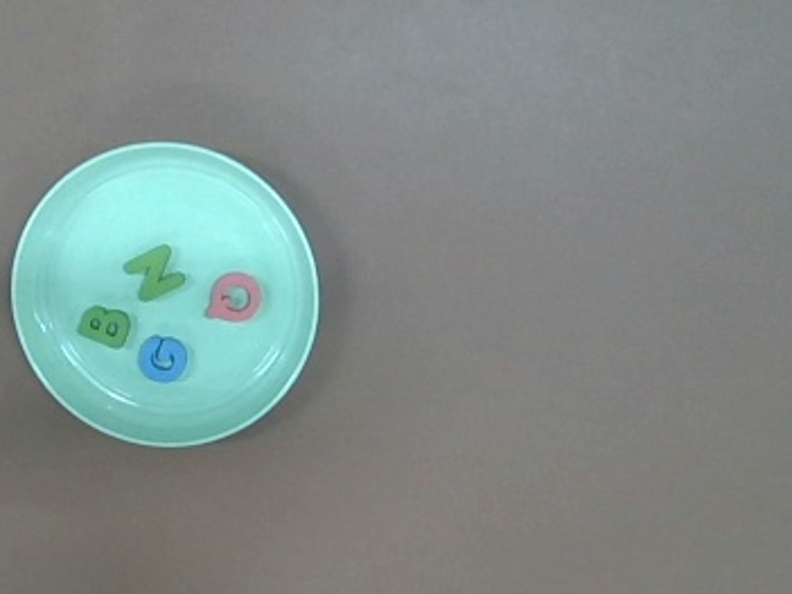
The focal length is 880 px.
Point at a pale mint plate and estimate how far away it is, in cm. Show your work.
Position in the image: (163, 276)
Edge pixels: (12, 294), (317, 294)
Size in pixels = 317 - 12 = 305 px
True size ≈ 19.7 cm
Depth = focal length × true size / size in pixels = 880 × 19.7 / 305 = 56.8 cm
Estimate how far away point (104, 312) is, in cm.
58.3
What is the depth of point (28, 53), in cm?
55.7
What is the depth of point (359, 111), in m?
0.556
